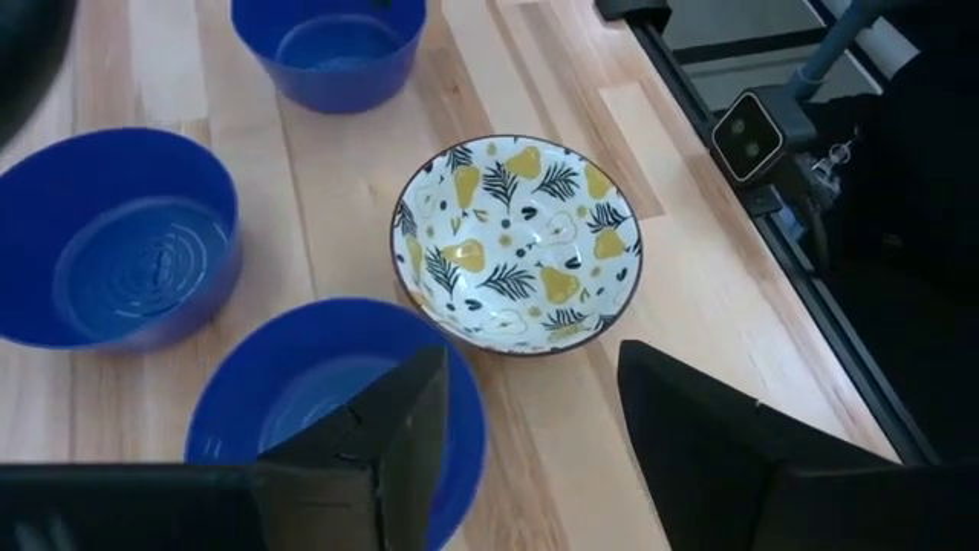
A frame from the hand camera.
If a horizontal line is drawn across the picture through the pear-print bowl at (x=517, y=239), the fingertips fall below it.
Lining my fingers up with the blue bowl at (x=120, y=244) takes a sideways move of 9 inches to the left.
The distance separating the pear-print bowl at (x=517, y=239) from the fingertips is 7 inches.
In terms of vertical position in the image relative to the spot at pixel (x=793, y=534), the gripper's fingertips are further up.
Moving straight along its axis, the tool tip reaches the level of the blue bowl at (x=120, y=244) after 7 inches.
